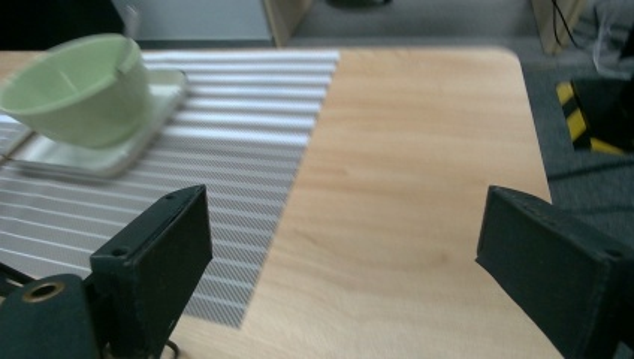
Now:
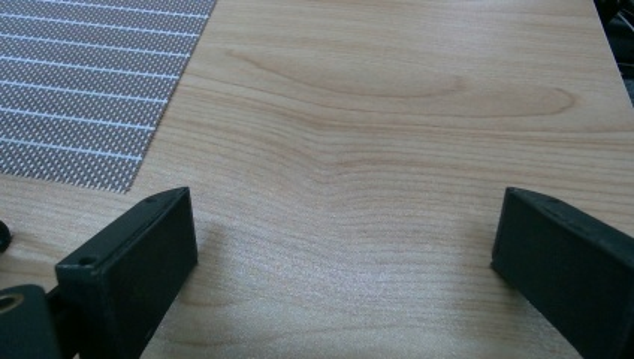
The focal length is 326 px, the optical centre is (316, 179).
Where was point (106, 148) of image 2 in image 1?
[227, 299]
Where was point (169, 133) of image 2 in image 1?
[263, 290]
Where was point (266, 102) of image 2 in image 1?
[319, 270]
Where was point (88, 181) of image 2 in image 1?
[218, 321]
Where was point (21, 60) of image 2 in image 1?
hidden
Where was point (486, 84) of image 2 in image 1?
[463, 260]
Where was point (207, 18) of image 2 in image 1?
[284, 206]
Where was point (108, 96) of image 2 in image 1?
[227, 262]
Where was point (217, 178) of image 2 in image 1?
[288, 323]
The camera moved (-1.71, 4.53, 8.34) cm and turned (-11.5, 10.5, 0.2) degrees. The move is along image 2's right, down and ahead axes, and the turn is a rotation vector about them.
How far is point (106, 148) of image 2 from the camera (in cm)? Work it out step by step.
In image 1: (227, 299)
Lens distortion: small
With the camera's turn undone = (227, 299) rotated by (11.5, -10.5, -0.2) degrees = (166, 235)
Parallax in y = 235 − 148 = 87 px
Pixels from centre = 235 − 179 = 56 px
Depth = (focal length × move down − pixels from centre × move ahead) / parallax = (326 × 4.53 − 56 × 8.34) / 87 = (1476.78 − 467.04) / 87 = 1009.74 / 87 = 11.6 cm
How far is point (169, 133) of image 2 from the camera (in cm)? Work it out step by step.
In image 1: (263, 290)
Lens distortion: small
With the camera's turn undone = (263, 290) rotated by (11.5, -10.5, -0.2) degrees = (203, 224)
Parallax in y = 224 − 133 = 91 px
Pixels from centre = 224 − 179 = 45 px
Depth = (focal length × move down − pixels from centre × move ahead) / parallax = (326 × 4.53 − 45 × 8.34) / 91 = (1476.78 − 375.3) / 91 = 1101.48 / 91 = 12.1 cm
